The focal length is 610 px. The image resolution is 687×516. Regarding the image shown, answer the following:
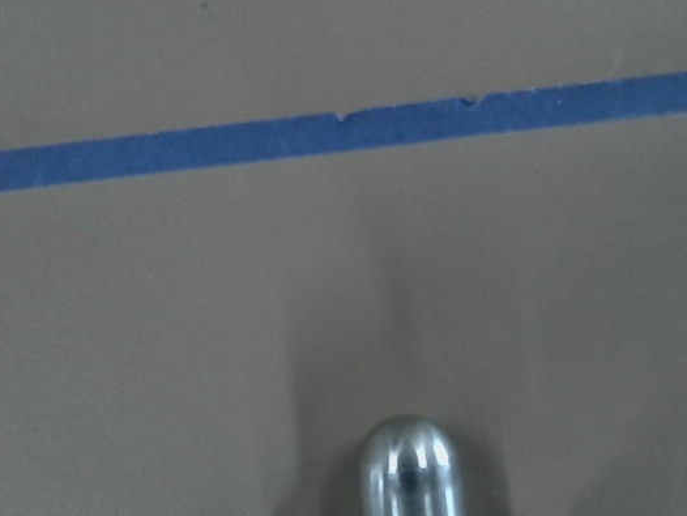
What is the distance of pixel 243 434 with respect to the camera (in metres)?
0.156

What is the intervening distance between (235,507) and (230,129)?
0.096 m

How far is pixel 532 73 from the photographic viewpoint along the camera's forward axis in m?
0.150

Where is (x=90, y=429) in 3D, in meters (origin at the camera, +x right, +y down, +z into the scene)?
(-0.064, 0.043, 0.156)

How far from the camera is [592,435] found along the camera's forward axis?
15.4cm

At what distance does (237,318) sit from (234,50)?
0.066 meters

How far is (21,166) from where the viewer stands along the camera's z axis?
15.3cm

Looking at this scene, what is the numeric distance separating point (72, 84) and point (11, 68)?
0.051 feet

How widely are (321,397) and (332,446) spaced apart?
0.042 feet

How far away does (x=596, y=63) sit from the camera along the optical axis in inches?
5.91

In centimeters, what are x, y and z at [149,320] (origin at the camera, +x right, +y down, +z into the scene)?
(-4.9, 1.6, 15.5)

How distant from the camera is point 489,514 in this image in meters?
0.155

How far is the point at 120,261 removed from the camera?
154 millimetres

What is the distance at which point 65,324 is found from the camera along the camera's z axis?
0.155 meters

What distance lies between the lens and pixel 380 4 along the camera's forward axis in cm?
15.0

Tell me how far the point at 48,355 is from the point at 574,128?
0.144 metres

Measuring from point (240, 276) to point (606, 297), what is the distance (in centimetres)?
9.3

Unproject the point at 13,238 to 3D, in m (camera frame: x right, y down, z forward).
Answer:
(-0.082, -0.005, 0.154)
